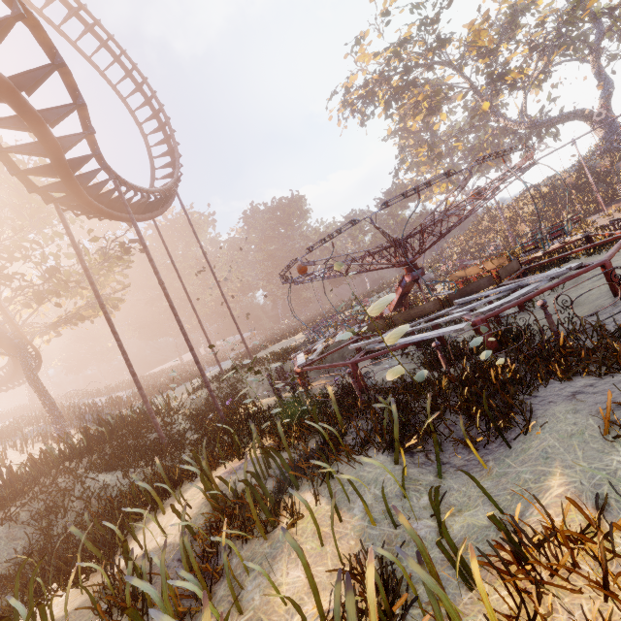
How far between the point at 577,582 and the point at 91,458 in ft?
38.4

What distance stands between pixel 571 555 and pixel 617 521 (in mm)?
603

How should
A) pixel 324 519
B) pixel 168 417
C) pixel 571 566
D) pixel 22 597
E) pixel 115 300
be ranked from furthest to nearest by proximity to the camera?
pixel 115 300 > pixel 168 417 > pixel 22 597 > pixel 324 519 > pixel 571 566

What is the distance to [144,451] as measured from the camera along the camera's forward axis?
33.9 feet

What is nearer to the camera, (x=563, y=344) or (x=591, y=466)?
(x=591, y=466)

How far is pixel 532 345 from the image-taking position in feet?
20.8

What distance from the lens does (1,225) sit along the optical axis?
18.0 metres

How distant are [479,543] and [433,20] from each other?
120 ft

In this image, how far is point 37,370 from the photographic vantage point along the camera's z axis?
2608 centimetres

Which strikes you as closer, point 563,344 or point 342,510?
point 342,510

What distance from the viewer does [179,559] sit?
481cm

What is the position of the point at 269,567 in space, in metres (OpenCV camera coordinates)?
(-0.49, 3.08, 3.72)

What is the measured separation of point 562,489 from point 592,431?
1066mm

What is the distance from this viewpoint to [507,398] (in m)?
4.38

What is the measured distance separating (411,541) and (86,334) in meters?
68.2

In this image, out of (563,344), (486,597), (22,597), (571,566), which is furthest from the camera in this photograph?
(22,597)

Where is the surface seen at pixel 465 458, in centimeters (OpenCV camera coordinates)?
(225, 215, 451)

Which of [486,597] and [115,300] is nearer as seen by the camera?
[486,597]

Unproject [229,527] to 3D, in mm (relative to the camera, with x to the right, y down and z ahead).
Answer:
(-1194, 3195, 4574)

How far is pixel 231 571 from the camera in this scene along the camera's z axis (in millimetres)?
3557

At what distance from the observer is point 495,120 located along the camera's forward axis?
34750 millimetres

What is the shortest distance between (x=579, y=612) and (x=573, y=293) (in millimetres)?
9070

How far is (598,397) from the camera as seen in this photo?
3982 mm
